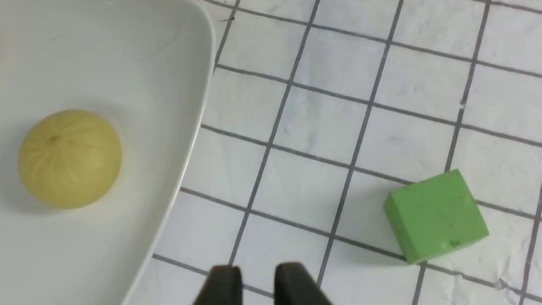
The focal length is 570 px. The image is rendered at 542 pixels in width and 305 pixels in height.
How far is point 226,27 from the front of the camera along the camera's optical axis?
36.1 centimetres

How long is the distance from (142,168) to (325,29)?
14.0 cm

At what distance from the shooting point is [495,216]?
30.9 cm

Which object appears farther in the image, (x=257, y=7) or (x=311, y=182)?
(x=257, y=7)

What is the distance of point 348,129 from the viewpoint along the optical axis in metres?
0.33

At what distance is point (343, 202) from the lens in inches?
12.53

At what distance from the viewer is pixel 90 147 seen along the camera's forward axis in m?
0.29

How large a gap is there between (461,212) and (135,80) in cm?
20.0

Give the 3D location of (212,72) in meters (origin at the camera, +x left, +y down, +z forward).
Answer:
(0.036, -0.049, 0.351)

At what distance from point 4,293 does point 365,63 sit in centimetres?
24.7

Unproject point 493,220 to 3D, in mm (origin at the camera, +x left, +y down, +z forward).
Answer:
(-116, 36, 308)

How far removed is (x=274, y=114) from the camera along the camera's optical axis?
0.34m

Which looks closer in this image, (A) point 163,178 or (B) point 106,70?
(A) point 163,178

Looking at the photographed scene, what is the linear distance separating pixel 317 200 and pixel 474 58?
124 millimetres

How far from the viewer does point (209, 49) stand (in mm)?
328

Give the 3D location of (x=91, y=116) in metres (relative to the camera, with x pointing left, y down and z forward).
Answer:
(0.100, -0.020, 0.312)

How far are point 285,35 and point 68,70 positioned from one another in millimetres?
138

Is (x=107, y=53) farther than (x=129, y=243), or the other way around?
(x=107, y=53)

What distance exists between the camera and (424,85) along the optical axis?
1.107 ft

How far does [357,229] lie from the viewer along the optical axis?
1.025ft

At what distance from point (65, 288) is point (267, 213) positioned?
120 mm
